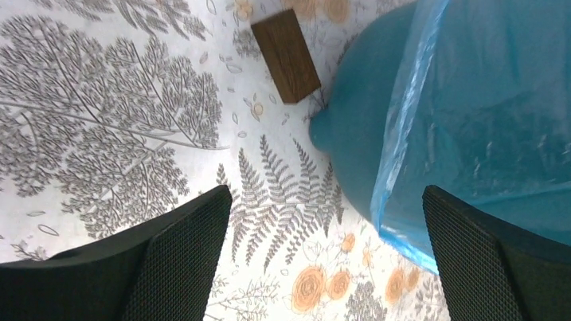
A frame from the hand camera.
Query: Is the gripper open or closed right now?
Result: The gripper is open, with a wide gap between its fingers.
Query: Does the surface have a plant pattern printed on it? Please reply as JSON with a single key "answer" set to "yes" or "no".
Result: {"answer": "yes"}
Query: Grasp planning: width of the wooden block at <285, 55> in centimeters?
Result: 3.1cm
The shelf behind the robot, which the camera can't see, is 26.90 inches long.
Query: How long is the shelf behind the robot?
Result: 26.90 inches
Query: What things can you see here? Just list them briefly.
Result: brown block, teal translucent object, patterned surface, two dark gripper fingers
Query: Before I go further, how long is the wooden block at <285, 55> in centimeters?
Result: 5.9cm
